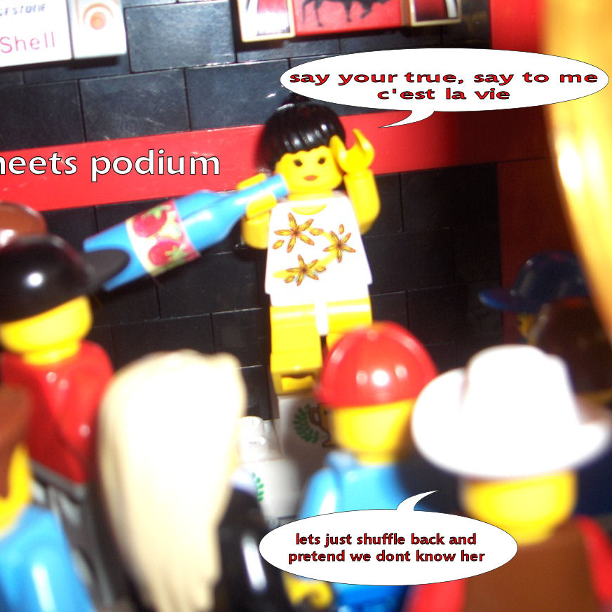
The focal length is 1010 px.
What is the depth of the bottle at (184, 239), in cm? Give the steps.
Opposite edges: (90, 251), (276, 174)
Physical span: about 2.9 cm
Apparent span = sqrt((276 - 90)^2 + (251 - 174)^2) = 201 px
Depth = focal length * physical span / apparent span = 1010 * 2.9 / 201 = 14.6 cm
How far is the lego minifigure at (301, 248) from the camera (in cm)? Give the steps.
Opposite edges: (303, 101), (312, 387)
Physical span: about 4.2 cm
Apparent span = sqrt((312 - 303)^2 + (387 - 101)^2) = 286 px
Depth = focal length * physical span / apparent span = 1010 * 4.2 / 286 = 14.8 cm
